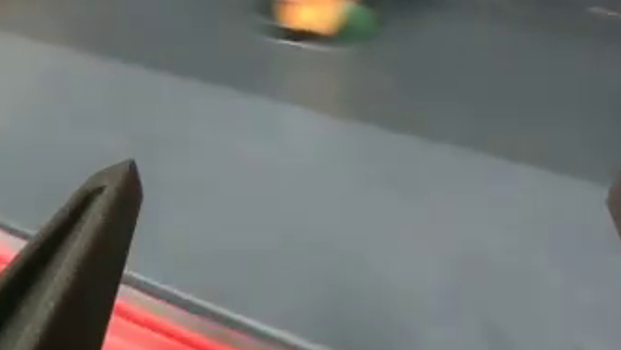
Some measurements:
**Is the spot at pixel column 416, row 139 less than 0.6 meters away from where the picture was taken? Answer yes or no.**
Yes

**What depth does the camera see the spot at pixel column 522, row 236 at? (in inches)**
9.7 inches

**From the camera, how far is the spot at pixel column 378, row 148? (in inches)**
11.5 inches

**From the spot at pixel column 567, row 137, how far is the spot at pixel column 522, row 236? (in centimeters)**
8.0 centimeters

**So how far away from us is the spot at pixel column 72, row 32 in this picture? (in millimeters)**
399 millimeters

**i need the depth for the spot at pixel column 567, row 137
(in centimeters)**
29.9 centimeters

